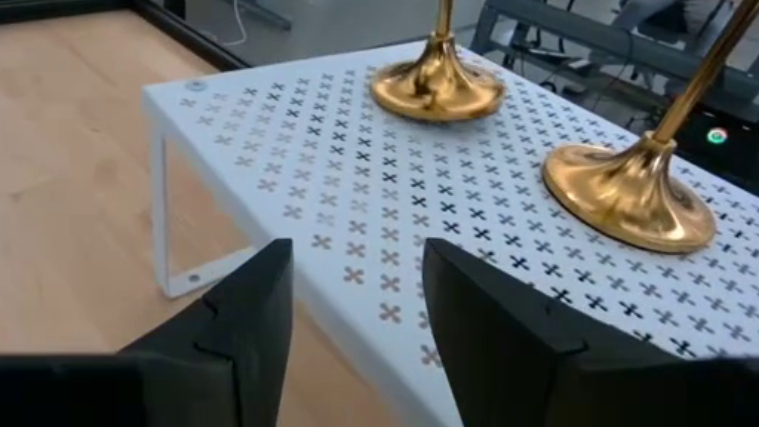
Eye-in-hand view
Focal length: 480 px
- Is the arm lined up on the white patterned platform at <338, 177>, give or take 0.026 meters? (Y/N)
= Y
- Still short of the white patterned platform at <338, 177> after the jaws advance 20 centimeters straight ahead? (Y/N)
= N
